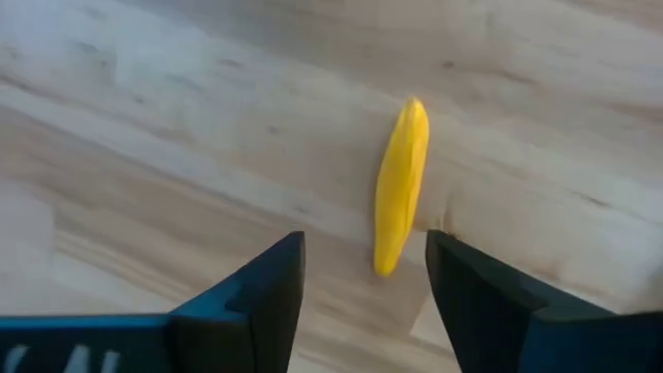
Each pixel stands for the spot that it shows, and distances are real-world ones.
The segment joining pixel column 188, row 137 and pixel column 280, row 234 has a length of 0.06m.
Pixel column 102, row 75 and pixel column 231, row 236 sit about 0.09m from each other.
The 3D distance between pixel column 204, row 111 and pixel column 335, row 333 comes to 0.11m.
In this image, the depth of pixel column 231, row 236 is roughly 0.15m.
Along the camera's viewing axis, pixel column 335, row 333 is 0.15m out.
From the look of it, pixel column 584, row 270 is 0.13m from the camera.
